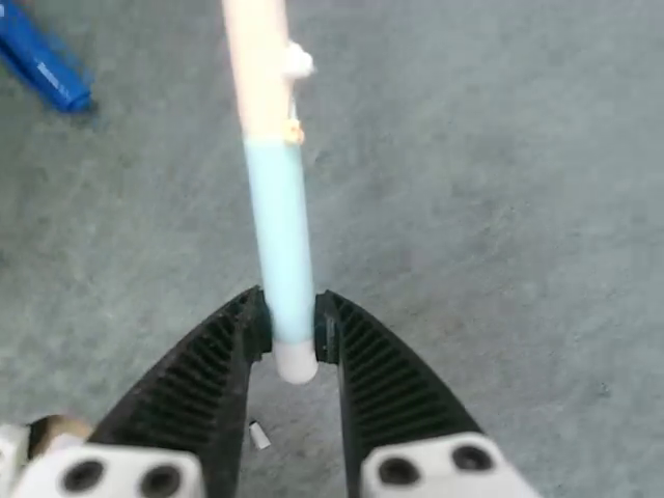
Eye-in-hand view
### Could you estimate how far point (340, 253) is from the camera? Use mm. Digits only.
211

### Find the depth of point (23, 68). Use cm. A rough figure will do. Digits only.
16

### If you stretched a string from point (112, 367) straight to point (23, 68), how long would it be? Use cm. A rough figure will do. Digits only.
12

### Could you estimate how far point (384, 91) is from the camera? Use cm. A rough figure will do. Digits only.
21

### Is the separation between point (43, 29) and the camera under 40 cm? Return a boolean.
true

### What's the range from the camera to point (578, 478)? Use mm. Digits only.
274

